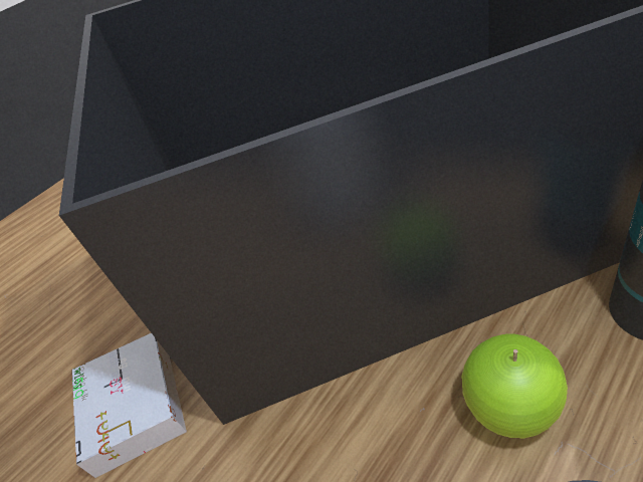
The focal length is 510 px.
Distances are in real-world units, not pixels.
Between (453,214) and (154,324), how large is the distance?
0.20 metres

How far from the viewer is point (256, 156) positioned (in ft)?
0.84

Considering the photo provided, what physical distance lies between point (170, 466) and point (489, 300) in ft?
0.89

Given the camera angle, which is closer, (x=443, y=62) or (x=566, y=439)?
(x=566, y=439)

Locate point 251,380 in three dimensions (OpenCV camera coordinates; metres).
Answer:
(-0.050, 0.100, 0.373)

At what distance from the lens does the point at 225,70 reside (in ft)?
1.72

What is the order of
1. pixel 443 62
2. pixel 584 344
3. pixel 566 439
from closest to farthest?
pixel 566 439, pixel 584 344, pixel 443 62

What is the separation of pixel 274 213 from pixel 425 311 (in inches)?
6.26

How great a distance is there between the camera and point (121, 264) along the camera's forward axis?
276 millimetres

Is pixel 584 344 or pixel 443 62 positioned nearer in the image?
pixel 584 344

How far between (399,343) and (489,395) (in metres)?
0.10

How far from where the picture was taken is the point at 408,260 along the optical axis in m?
0.34

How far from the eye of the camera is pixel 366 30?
1.766ft

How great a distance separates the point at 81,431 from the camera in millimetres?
391

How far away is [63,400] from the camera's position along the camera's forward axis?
45.0 centimetres

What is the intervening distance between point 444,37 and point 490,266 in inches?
12.44

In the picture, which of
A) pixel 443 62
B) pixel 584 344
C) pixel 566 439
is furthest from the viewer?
pixel 443 62

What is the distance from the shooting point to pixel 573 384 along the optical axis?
0.36 m

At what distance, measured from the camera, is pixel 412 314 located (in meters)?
0.38

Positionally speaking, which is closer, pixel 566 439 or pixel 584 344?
pixel 566 439

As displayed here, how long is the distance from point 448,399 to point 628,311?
145 mm

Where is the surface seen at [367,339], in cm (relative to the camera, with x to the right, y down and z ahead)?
(3.5, 7.4, 38.4)

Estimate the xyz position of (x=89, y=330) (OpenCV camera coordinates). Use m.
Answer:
(-0.220, 0.085, 0.502)
